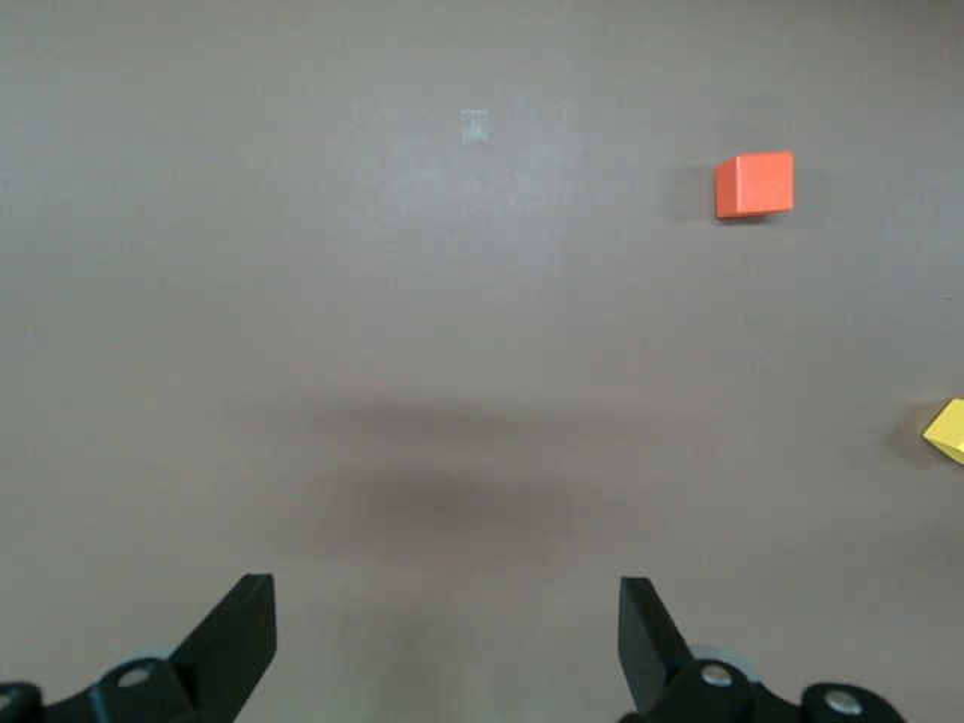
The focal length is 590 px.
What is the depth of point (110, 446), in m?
0.591
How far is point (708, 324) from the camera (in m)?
0.569
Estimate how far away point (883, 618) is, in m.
0.619
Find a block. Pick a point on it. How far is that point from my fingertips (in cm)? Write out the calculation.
Where the fingertips would meet: pixel (450, 588), depth ≈ 16.4 cm
Block: pixel (755, 181), depth ≈ 50.6 cm
Forward = object depth − fingertip depth = 50.6 − 16.4 = 34.2 cm
Right of the fingertips ≈ 24.5 cm
Down from the fingertips ≈ -22.5 cm
Straight-line distance = √(forward² + right² + down²) = √(34.2² + 24.5² + (-22.5)²) = 47.7 cm
